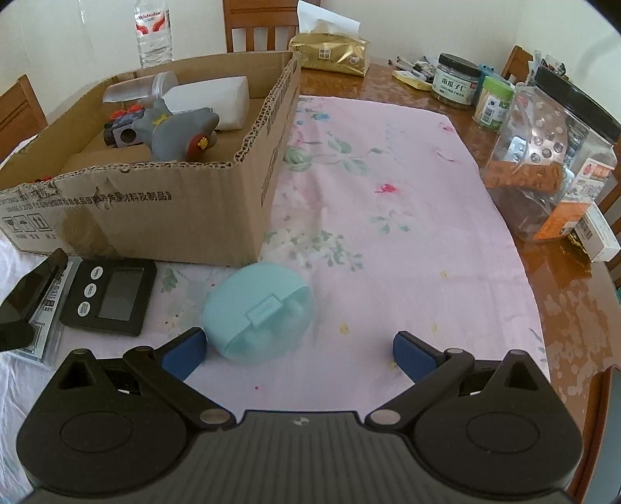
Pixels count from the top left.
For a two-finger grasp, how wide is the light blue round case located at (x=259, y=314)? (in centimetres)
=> 5.3 cm
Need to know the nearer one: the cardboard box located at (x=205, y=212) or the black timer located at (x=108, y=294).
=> the cardboard box
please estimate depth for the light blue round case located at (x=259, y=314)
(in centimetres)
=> 12.8 cm
